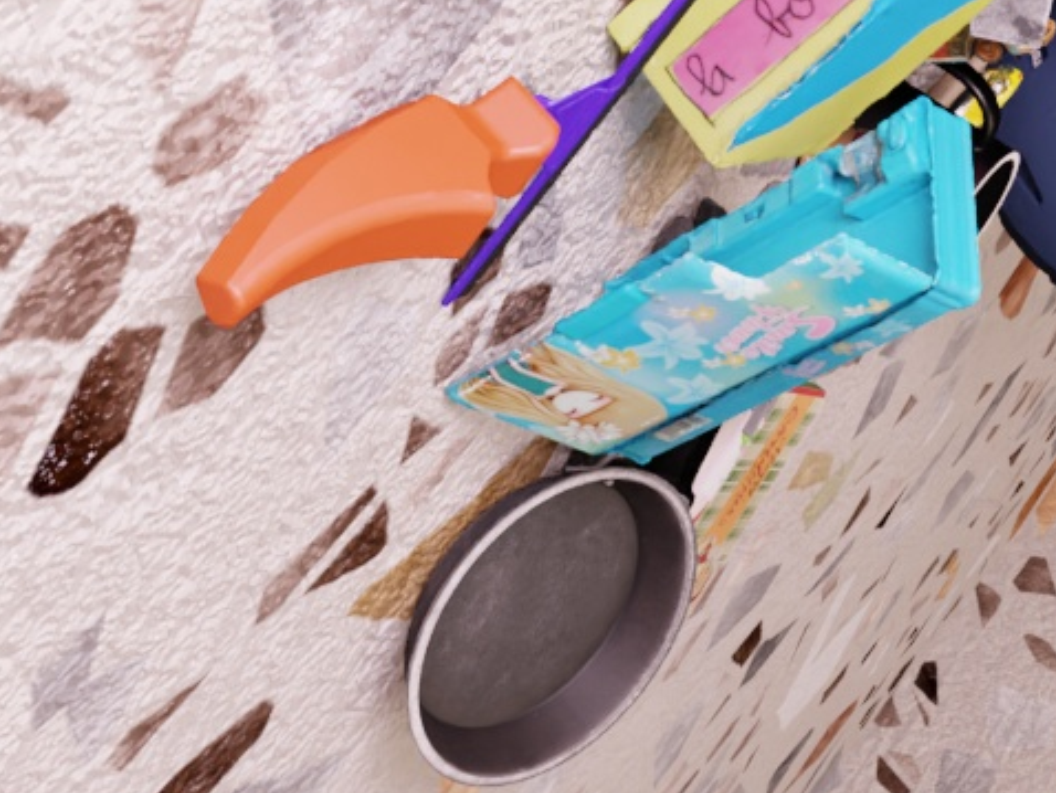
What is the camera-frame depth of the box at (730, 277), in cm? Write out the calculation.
Edges: (470, 408), (969, 125)
Physical span across the line of sight ≈ 24.9 cm
Apparent span = sqrt((969 - 470)^2 + (408 - 125)^2) = 574 px
Focal length ≈ 2030 px
Depth = focal length * physical span / apparent span = 2030 * 24.9 / 574 = 88.1 cm
